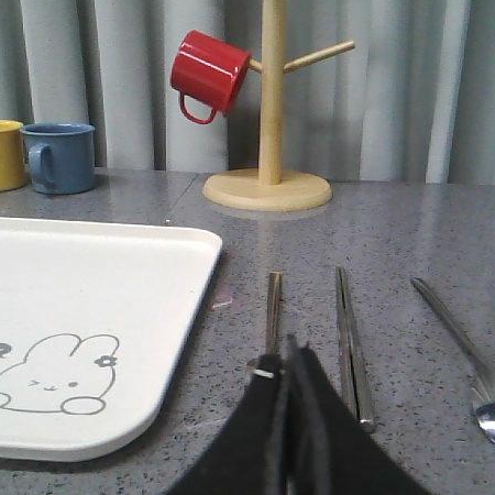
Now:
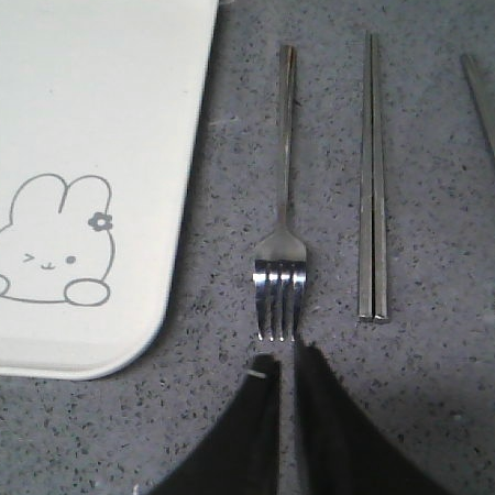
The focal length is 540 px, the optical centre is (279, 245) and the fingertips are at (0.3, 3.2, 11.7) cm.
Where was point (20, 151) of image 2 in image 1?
[46, 321]
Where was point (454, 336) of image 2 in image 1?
[440, 443]
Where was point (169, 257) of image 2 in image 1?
[166, 379]
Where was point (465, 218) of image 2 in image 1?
[434, 365]
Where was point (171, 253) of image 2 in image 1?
[167, 376]
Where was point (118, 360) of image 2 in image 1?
[104, 446]
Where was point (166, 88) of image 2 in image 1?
[176, 290]
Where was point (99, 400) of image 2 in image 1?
[77, 489]
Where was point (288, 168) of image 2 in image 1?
[276, 332]
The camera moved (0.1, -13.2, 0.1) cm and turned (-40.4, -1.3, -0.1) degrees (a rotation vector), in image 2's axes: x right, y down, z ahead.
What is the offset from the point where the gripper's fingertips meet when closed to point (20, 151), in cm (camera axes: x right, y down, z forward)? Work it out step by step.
Same point in image 1: (46, 321)
Lens distortion: small
Without the rotation = (46, 321) rotated by (40.4, 1.3, 0.1) degrees = (23, -97)
Shift in y = -97 - 151 = -248 px
Pixels from centre = -97 - 245 = -342 px
Depth = (focal length · move down - pixels from centre · move ahead) / shift = (540 · (-13.2) - (-342) · 0.1) / (-248) = (-7128 - (-34.2)) / (-248) = -7093.8 / (-248) = 28.6 cm
Right of the camera = (x - centre x) · depth / focal length = (20 - 279) · 28.6 / 540 = -13.7 cm
Down from the camera = (y - centre y) · depth / focal length = (151 - 245) · 28.6 / 540 = -5.0 cm
Offset = (right, down, depth) - fingertips = (-13.7, -5.0, 28.6) - (0.3, 3.2, 11.7) = (-14.0, -8.2, 16.9) cm
Would the fingertips close on that exact spot? no
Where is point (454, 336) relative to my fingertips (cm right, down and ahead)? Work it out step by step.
Same point in image 1: (440, 443)
Lens distortion: small
Without the rotation = (440, 443) rotated by (40.4, 1.3, 0.1) degrees = (454, 46)
Shift in y = 46 - 336 = -290 px
Pixels from centre = 46 - 245 = -199 px
Depth = (focal length · move down - pixels from centre · move ahead) / shift = (540 · (-13.2) - (-199) · 0.1) / (-290) = (-7128 - (-19.9)) / (-290) = -7108.1 / (-290) = 24.5 cm
Right of the camera = (x - centre x) · depth / focal length = (454 - 279) · 24.5 / 540 = 7.9 cm
Down from the camera = (y - centre y) · depth / focal length = (336 - 245) · 24.5 / 540 = 4.1 cm
Offset = (right, down, depth) - fingertips = (7.9, 4.1, 24.5) - (0.3, 3.2, 11.7) = (7.6, 0.9, 12.8) cm
Would the fingertips close on that exact spot? no
